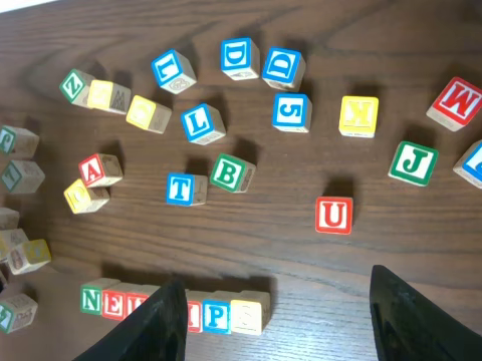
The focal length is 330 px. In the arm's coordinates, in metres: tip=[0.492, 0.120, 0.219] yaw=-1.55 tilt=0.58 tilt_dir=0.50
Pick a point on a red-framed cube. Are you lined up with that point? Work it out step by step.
Red-framed cube: pixel (334, 207)
Where the gripper would land: (334, 237)
Gap right in the picture ≈ 0.002 m
Gap up in the picture ≈ 0.025 m
Picture right, in the arm's axes = (cos(yaw), sin(yaw)) = (cos(-1.55), sin(-1.55)) = (0.021, -1.000)
Picture up, in the arm's axes = (-sin(yaw), cos(yaw)) = (1.000, 0.021)
Move = gap right × picture right + gap up × picture up = 0.002 × (0.021, -1.000) + 0.025 × (1.000, 0.021) = (0.025, -0.001) m
Target = tip + move = (0.492, 0.120) + (0.025, -0.001) = (0.517, 0.119) m
Length of the move = √(0.025² + (-0.001)²) = 0.025 m
Lined up (within 0.02 m)? 0.025 ≥ 0.02, so no
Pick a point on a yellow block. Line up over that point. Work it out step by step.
Yellow block: pixel (358, 109)
Where the gripper would land: (334, 237)
Gap right in the picture ≈ 0.022 m
Gap up in the picture ≈ 0.108 m
Picture right, in the arm's axes = (cos(yaw), sin(yaw)) = (cos(-1.55), sin(-1.55)) = (0.021, -1.000)
Picture up, in the arm's axes = (-sin(yaw), cos(yaw)) = (1.000, 0.021)
Move = gap right × picture right + gap up × picture up = 0.022 × (0.021, -1.000) + 0.108 × (1.000, 0.021) = (0.108, -0.020) m
Target = tip + move = (0.492, 0.120) + (0.108, -0.020) = (0.600, 0.100) m
Length of the move = √(0.108² + (-0.020)²) = 0.110 m
Already lined up (within 0.02 m)? 0.110 ≥ 0.02, so no
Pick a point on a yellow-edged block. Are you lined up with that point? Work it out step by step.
Yellow-edged block: pixel (86, 200)
Where the gripper would land: (334, 237)
Gap right in the picture ≈ -0.270 m
Gap up in the picture ≈ 0.030 m
Picture right, in the arm's axes = (cos(yaw), sin(yaw)) = (cos(-1.55), sin(-1.55)) = (0.021, -1.000)
Picture up, in the arm's axes = (-sin(yaw), cos(yaw)) = (1.000, 0.021)
Move = gap right × picture right + gap up × picture up = -0.270 × (0.021, -1.000) + 0.030 × (1.000, 0.021) = (0.024, 0.271) m
Target = tip + move = (0.492, 0.120) + (0.024, 0.271) = (0.516, 0.391) m
Length of the move = √(0.024² + 0.271²) = 0.272 m
Lined up (within 0.02 m)? 0.272 ≥ 0.02, so no
